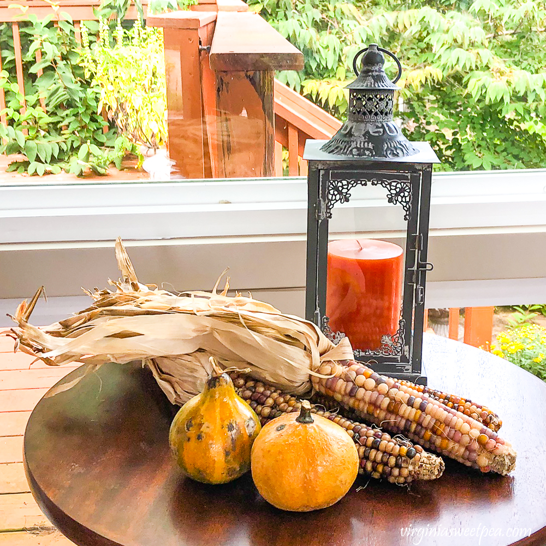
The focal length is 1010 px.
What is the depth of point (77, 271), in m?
1.37
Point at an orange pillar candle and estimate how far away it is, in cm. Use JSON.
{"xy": [364, 289], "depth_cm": 101.7}
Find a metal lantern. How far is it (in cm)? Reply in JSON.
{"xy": [402, 188], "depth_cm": 98.2}
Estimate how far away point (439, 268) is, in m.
1.41
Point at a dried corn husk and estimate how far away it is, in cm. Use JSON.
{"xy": [180, 334], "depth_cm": 94.9}
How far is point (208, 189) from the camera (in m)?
1.47
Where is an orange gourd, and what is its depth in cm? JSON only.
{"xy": [214, 432], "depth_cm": 85.8}
